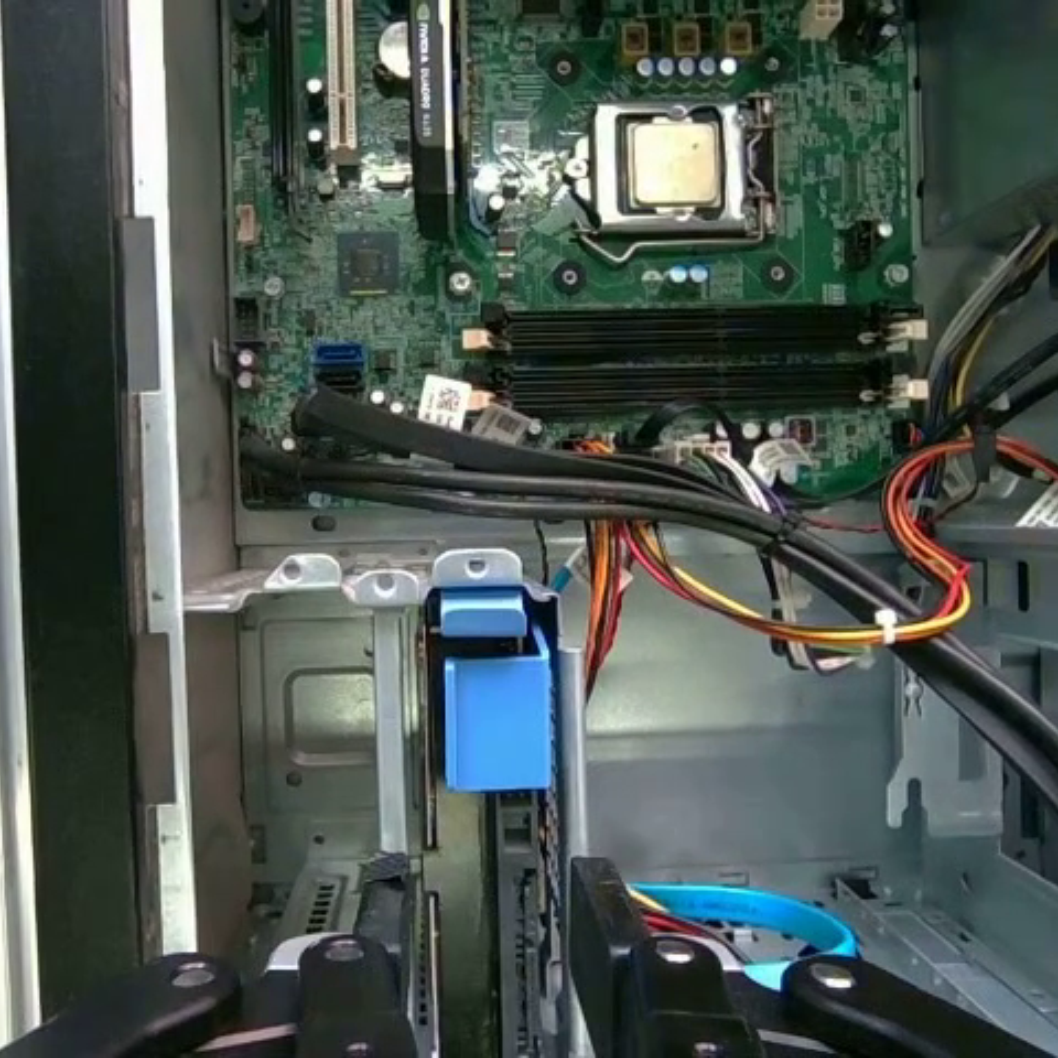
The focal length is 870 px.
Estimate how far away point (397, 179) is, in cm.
30.8
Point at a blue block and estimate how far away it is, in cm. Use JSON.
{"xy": [497, 695], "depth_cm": 17.1}
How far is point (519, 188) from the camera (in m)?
0.309
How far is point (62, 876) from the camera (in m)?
0.154
